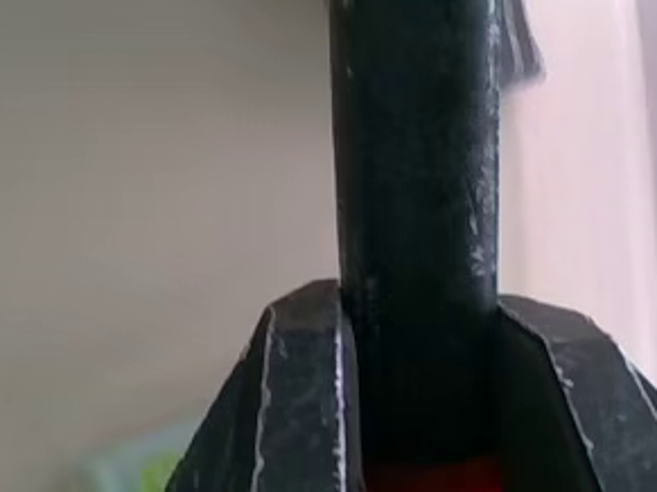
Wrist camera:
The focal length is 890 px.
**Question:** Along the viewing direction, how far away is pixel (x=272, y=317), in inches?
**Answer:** 3.5

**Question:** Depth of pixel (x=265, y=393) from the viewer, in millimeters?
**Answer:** 72

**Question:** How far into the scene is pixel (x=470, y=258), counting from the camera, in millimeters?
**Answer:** 88

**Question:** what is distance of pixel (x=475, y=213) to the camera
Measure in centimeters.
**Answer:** 8.8

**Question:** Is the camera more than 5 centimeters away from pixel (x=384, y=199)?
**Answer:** yes

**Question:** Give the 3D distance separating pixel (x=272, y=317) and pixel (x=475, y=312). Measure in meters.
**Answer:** 0.020

